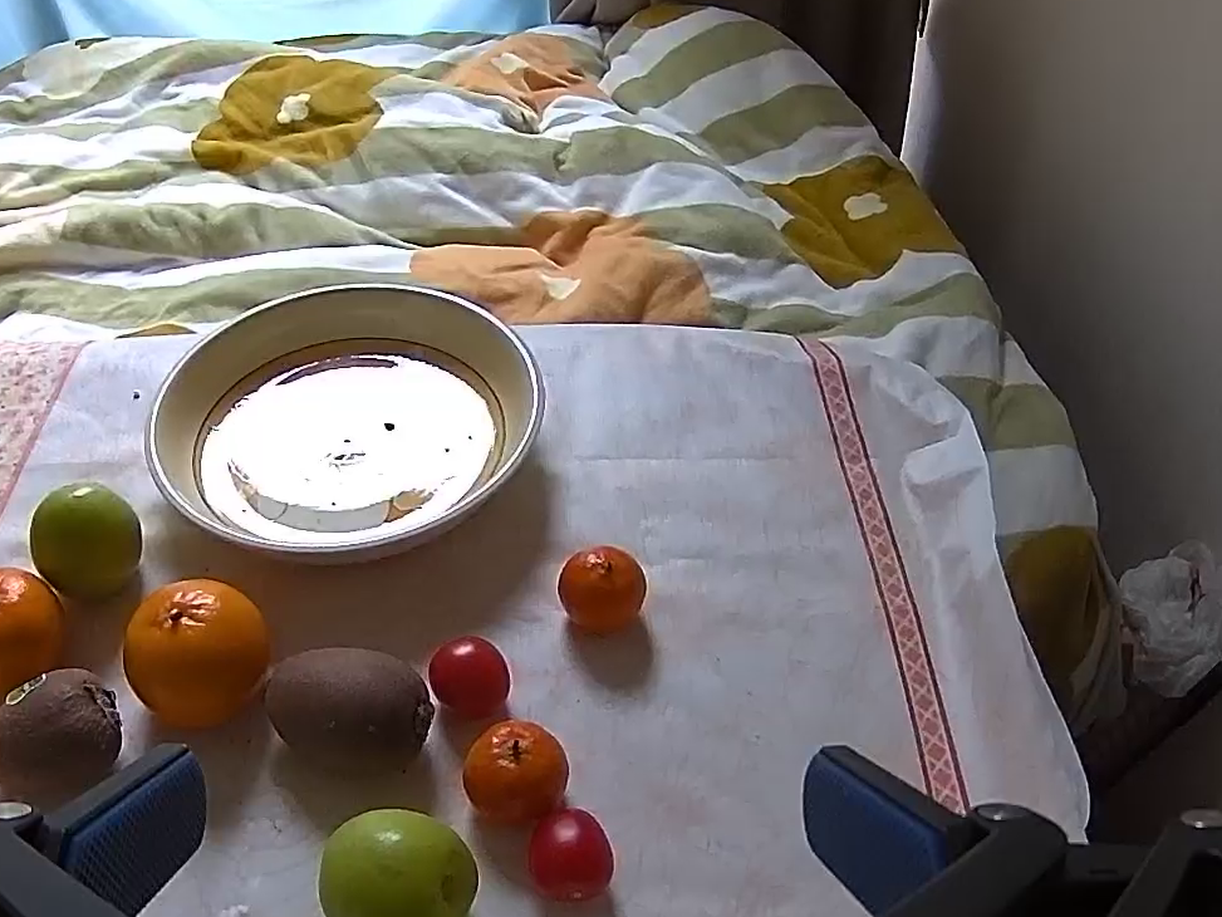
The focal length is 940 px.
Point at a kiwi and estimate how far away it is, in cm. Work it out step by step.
Location: (347, 710)
Opposite edges: (266, 701), (432, 715)
Apparent span = √((432 - 266)² + (715 - 701)²) = 167 px
Physical span ≈ 6.5 cm
Distance = focal length × physical span / apparent span = 940 × 6.5 / 167 = 36.6 cm
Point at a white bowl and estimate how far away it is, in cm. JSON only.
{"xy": [347, 420], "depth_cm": 48.3}
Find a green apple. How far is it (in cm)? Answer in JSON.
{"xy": [396, 886], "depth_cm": 28.4}
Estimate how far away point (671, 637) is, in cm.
39.9
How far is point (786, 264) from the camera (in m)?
0.87
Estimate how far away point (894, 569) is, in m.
0.42
